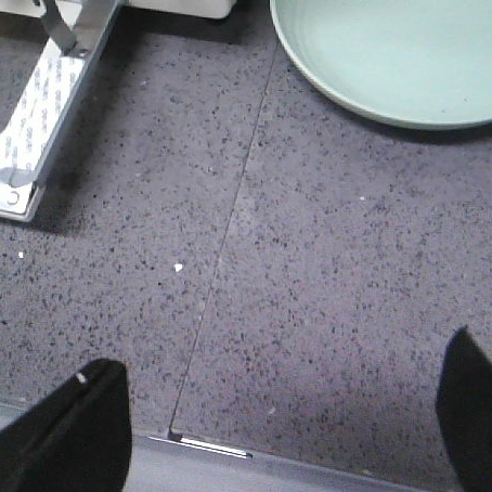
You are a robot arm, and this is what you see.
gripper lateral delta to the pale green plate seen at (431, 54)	Right 10 cm.
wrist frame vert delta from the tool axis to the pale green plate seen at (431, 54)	Up 7 cm.
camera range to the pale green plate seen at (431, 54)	35 cm.
